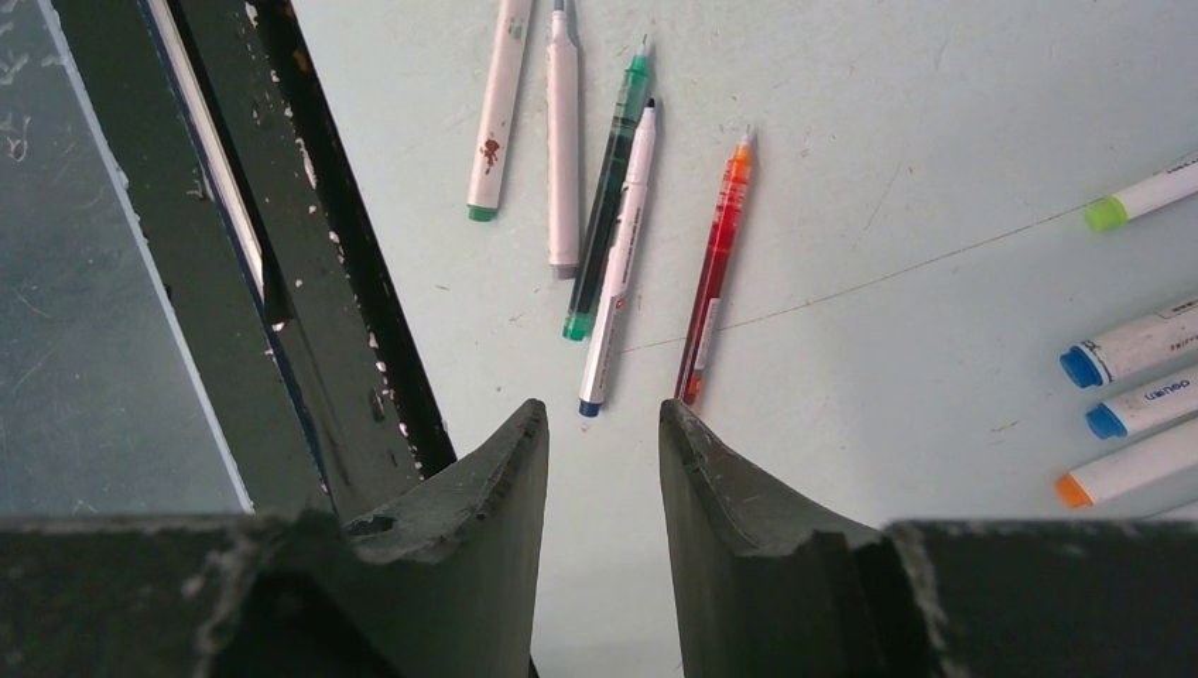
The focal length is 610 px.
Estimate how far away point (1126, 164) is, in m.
0.196
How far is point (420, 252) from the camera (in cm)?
28.5
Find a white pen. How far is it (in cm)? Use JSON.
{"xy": [622, 253], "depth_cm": 24.5}
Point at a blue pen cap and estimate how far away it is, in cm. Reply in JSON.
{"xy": [1104, 423], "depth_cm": 20.4}
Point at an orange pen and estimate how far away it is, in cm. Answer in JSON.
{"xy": [701, 332], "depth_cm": 24.1}
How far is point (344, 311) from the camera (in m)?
0.302
